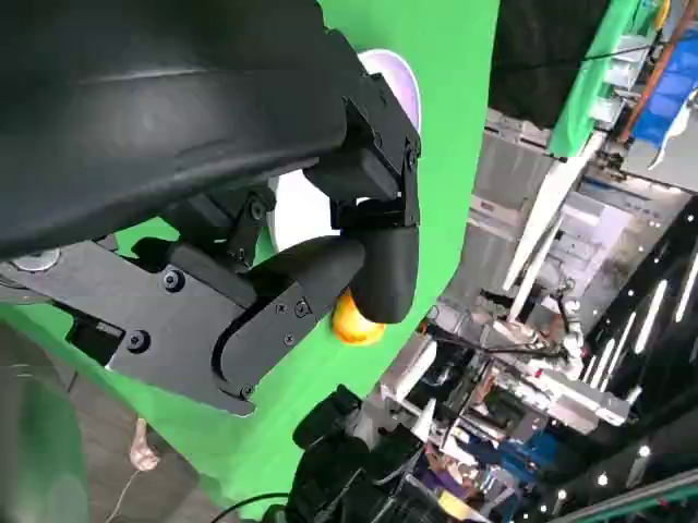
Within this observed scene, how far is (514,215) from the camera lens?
1.406 meters

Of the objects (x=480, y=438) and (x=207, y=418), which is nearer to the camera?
(x=207, y=418)

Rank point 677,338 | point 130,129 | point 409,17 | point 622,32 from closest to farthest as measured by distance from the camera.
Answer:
1. point 130,129
2. point 409,17
3. point 622,32
4. point 677,338

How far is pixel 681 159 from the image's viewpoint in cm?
121.0

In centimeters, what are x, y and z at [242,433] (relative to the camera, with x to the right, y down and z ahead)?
(-11.5, 17.4, 43.7)

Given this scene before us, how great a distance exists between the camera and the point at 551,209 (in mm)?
1583

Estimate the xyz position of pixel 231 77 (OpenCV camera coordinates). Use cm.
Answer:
(-1.9, -2.9, 6.6)

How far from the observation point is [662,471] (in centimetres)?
319.9

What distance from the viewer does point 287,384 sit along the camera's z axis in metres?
0.477

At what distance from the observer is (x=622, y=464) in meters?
3.507

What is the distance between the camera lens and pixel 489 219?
1.477 m

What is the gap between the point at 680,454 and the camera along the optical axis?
3.051 meters

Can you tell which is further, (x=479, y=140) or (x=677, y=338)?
(x=677, y=338)

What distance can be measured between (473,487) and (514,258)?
304.7 centimetres

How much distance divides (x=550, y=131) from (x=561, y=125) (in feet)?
0.127

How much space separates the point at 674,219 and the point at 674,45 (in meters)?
3.468

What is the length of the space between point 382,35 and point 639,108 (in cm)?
91.5

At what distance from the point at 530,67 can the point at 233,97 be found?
1.093 m

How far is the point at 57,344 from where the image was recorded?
22.0 cm

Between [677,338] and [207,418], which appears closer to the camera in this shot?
[207,418]

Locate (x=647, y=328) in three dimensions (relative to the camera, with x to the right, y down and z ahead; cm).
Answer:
(252.0, 56.7, 366.6)

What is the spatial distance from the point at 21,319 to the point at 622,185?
4.454 meters

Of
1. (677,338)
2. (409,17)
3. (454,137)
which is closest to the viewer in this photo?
(409,17)
